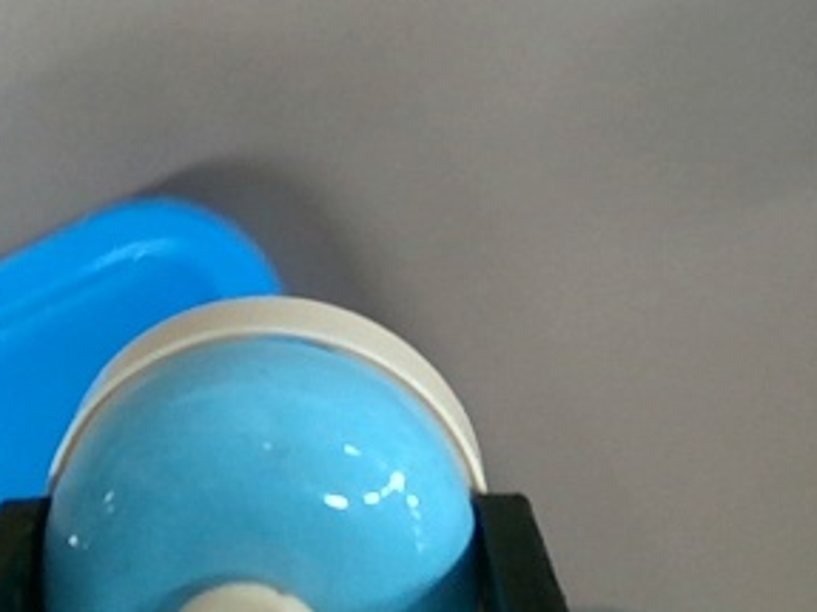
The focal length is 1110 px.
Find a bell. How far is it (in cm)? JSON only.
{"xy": [249, 576], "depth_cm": 12.5}
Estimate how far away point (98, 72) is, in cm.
32.6
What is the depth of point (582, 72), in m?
0.318
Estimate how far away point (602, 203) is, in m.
0.327
